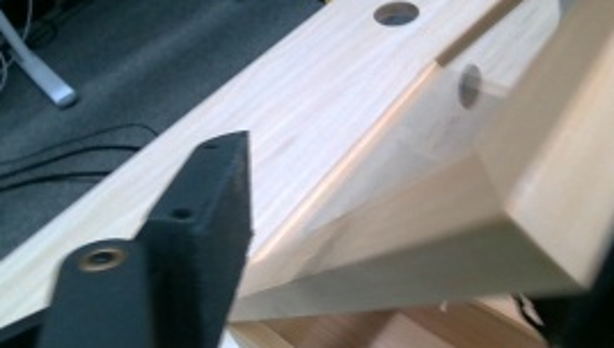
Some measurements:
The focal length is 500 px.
[request] Find the depth of the spot at (x=131, y=262). Use a full sentence.
[reply] As far as I can tell, the spot at (x=131, y=262) is 0.2 feet from the camera.
[request] depth of the spot at (x=56, y=72)
Use a full sentence.
[reply] The distance from the camera to the spot at (x=56, y=72) is 5.9 feet.
[request] I want to know how far the spot at (x=124, y=62) is from the camera. Use a full sentence.
[reply] The estimated depth of the spot at (x=124, y=62) from the camera is 5.7 feet.
[request] Depth-wise, which is further back, the spot at (x=44, y=1) or the spot at (x=42, y=269)? Use a full sentence.
[reply] Of the spot at (x=44, y=1) and the spot at (x=42, y=269), the one farther from the camera is the spot at (x=44, y=1).
[request] how far away is the spot at (x=179, y=90) from the camera in this shot
Use a full sentence.
[reply] From the lens, the spot at (x=179, y=90) is about 5.2 feet away.
[request] How far does the camera sit from the spot at (x=216, y=28)? Use a full sentence.
[reply] The z-distance from the camera to the spot at (x=216, y=28) is 5.9 feet.
[request] Distance, the spot at (x=216, y=28) to the spot at (x=44, y=1)? Use a full sentence.
[reply] In the real scene, the spot at (x=216, y=28) and the spot at (x=44, y=1) are separated by 2.6 feet, point to point.
[request] Give me the direct distance from the spot at (x=56, y=72) to the spot at (x=124, y=62). Use a full sentence.
[reply] In the real scene, the spot at (x=56, y=72) and the spot at (x=124, y=62) are separated by 0.9 feet, point to point.
